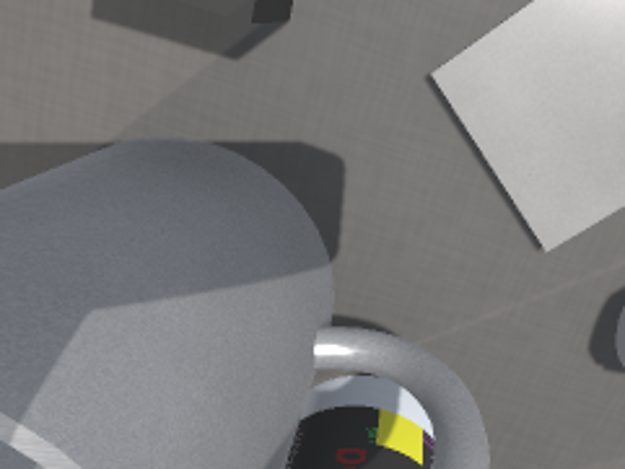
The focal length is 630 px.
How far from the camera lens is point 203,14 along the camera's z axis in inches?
5.93

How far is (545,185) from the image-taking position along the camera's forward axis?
14.3cm

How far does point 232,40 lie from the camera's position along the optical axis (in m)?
0.15

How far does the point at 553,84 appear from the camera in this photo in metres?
0.14

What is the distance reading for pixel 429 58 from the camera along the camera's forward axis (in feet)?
0.47

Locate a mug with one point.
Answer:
[92,371]

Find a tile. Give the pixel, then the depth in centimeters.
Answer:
(589,91), 13.5 centimeters
